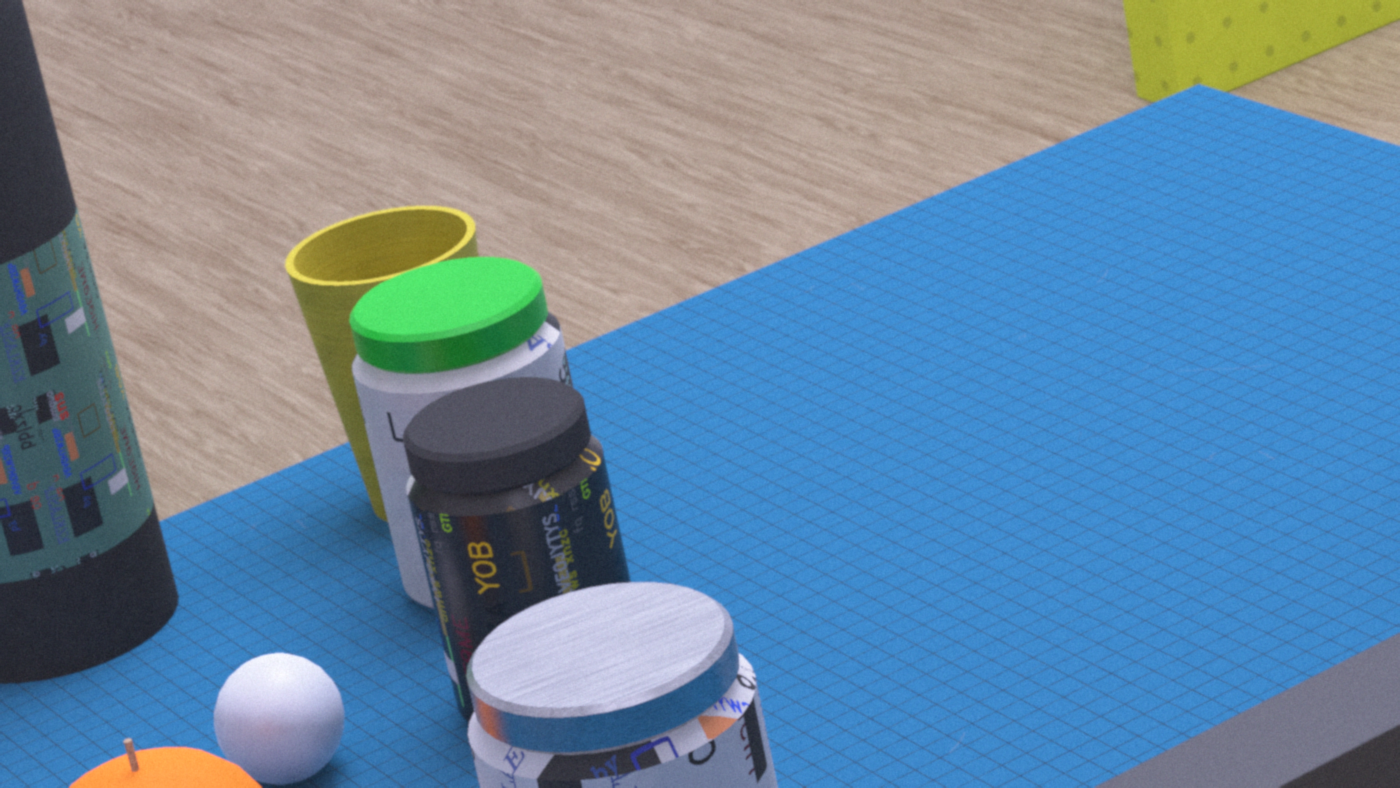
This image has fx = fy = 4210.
**Question:** Next, the distance between the jar at column 618, row 695 and the point at column 1032, row 1. In m, please. A rough figure will do.
**Answer:** about 3.5 m

**Question:** Next, the distance between the point at column 1118, row 17 and the point at column 495, row 599. In m, please. A rough figure will do.
**Answer:** about 3.3 m

**Question:** Next, the distance between the ball at column 279, row 718 and the point at column 1119, row 462. In m, please. A rough figure will do.
**Answer:** about 0.3 m

**Question:** Next, the distance between the point at column 1366, row 371 and the point at column 657, row 673. In m, please. A rough figure will do.
**Answer:** about 0.5 m

**Question:** What's the range from the camera to the jar at column 618, row 695, in m? A rough figure will do.
**Answer:** about 1.1 m

